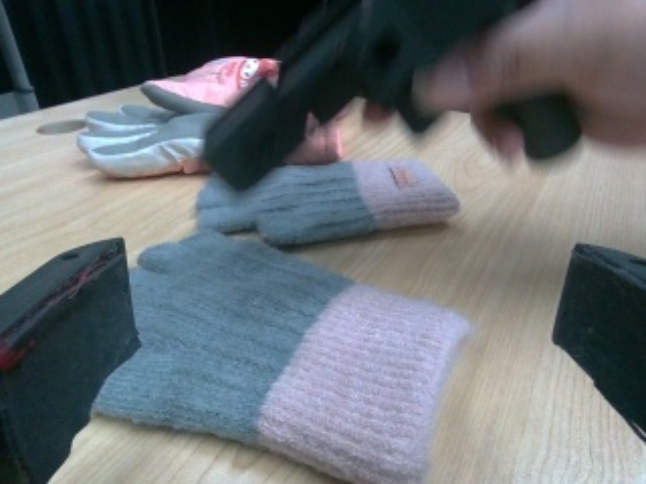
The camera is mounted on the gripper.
Q: Is the point at (x=275, y=101) less than 4 inches away from where the picture was taken? True or false?
A: false
Q: How far away from the viewer does the point at (x=461, y=91) sit?
A: That's 6.0 inches.
Q: Of the point at (x=269, y=297) and the point at (x=315, y=464), which lies nearer to the camera?
A: That would be the point at (x=315, y=464).
Q: Which one is closer up, the point at (x=632, y=305) or the point at (x=428, y=275)?
A: Pretty sure it's the point at (x=632, y=305).
